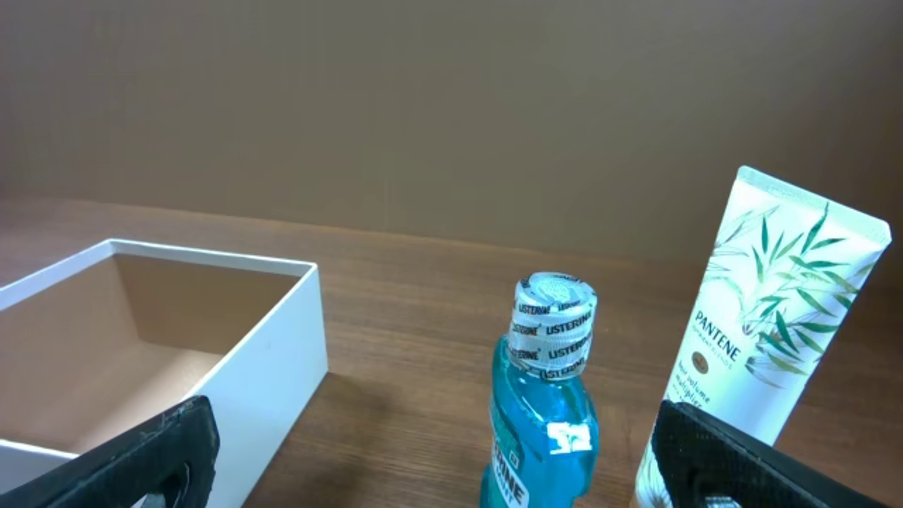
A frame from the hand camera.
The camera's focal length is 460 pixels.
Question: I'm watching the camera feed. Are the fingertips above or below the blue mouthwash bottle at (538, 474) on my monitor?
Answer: The fingertips appear above the blue mouthwash bottle at (538, 474) in the 2D image.

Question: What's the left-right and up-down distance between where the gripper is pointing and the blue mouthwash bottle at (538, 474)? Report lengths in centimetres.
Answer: Jog 3.5 cm to the right and 8.1 cm down.

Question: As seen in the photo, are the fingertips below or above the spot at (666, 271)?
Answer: In the photo, the fingertips are below the spot at (666, 271).

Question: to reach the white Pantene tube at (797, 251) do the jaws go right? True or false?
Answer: True.

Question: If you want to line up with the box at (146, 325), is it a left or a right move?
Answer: Left.

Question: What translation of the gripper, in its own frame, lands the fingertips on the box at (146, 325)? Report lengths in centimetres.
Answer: The fingertips will meet the box at (146, 325) after a gripper-frame move of 26.5 cm to the left, 15.1 cm down and 26.1 cm forward.

